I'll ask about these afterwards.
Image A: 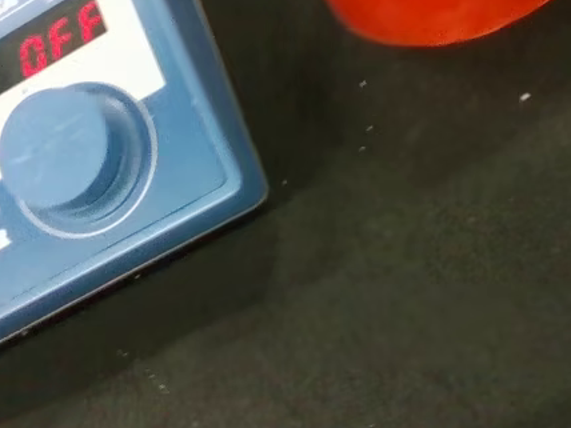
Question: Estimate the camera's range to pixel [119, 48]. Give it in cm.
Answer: 21.9 centimetres from the camera.

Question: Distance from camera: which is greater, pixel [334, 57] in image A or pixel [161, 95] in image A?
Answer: That would be pixel [334, 57] in image A.

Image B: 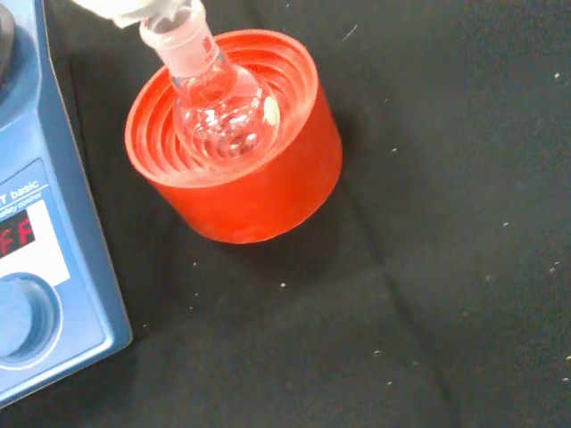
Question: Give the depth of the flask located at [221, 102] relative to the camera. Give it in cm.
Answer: Roughly 23.8 centimetres from the viewpoint.

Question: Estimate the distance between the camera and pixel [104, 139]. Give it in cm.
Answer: 33.8 centimetres from the camera.

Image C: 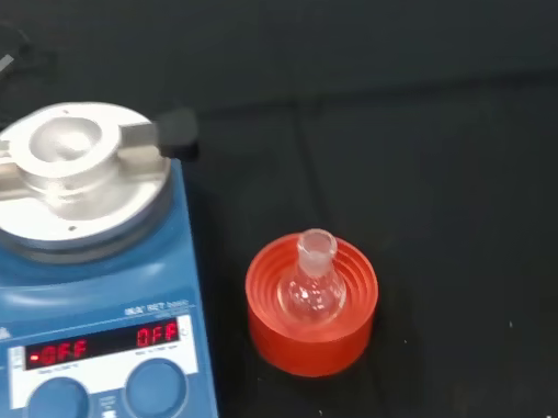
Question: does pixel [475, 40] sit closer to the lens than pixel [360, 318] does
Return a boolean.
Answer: False

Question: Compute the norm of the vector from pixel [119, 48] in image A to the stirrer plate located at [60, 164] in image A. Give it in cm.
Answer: My estimate is 3.7 centimetres.

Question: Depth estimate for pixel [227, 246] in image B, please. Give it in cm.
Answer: The camera is 26.8 centimetres from pixel [227, 246] in image B.

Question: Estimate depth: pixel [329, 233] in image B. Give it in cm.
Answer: 25.4 centimetres from the camera.

